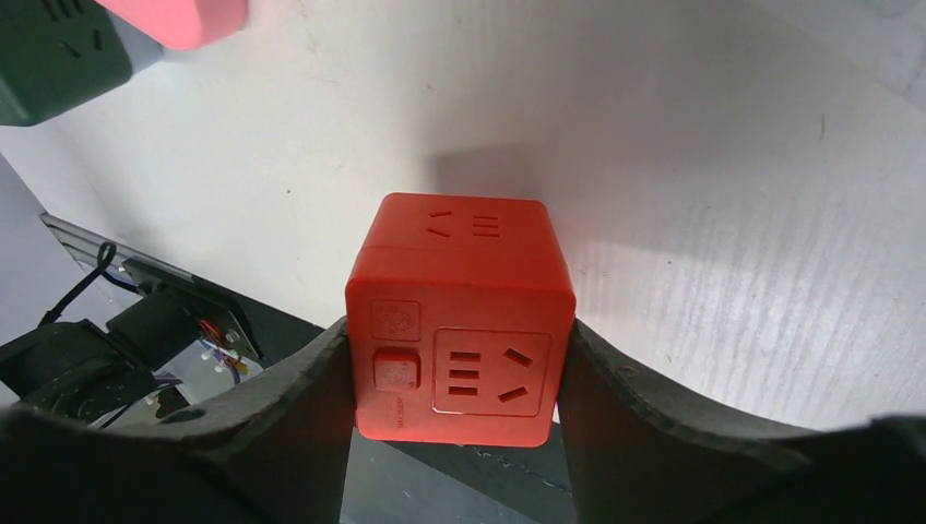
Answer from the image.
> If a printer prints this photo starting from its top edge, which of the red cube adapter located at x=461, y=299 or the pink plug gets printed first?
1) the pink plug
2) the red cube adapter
1
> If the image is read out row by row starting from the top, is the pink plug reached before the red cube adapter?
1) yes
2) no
1
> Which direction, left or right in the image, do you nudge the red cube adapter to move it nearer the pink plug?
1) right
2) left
2
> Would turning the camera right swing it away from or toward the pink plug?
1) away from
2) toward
1
